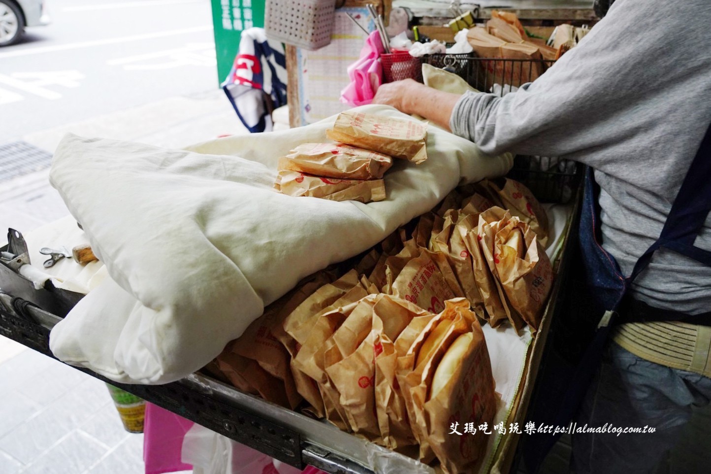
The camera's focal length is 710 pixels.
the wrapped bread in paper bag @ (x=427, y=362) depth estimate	74.0 centimetres
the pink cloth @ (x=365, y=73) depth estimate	138.7 centimetres
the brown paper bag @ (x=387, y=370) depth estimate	75.3 centimetres
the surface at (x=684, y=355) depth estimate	102.2 centimetres
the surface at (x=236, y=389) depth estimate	82.9 centimetres
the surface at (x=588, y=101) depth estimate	96.1 centimetres
